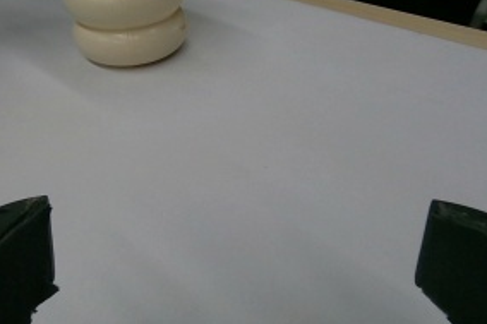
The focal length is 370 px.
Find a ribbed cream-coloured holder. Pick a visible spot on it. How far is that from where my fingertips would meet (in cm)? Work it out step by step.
Where the fingertips would meet: pixel (226, 201), depth ≈ 11.2 cm
Ribbed cream-coloured holder: pixel (129, 28), depth ≈ 29.8 cm
Forward = object depth - fingertip depth = 29.8 - 11.2 = 18.6 cm
Right of the fingertips ≈ -6.3 cm
Down from the fingertips ≈ -12.8 cm
Total distance = √(forward² + right² + down²) = √(18.6² + (-6.3)² + (-12.8)²) = 23.4 cm
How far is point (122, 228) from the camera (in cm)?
20.2
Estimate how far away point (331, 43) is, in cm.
33.9
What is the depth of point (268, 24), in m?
0.374
